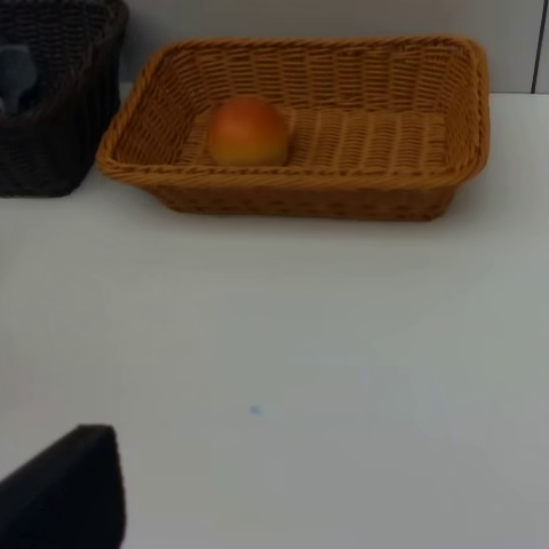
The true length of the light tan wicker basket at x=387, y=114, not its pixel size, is 300 mm.
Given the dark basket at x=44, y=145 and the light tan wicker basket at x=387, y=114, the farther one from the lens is the light tan wicker basket.
